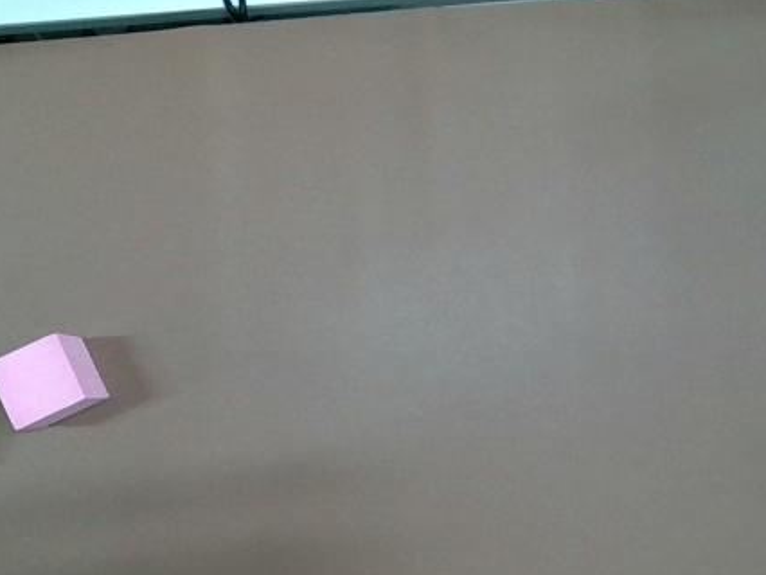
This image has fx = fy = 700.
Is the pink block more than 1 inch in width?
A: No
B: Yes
B
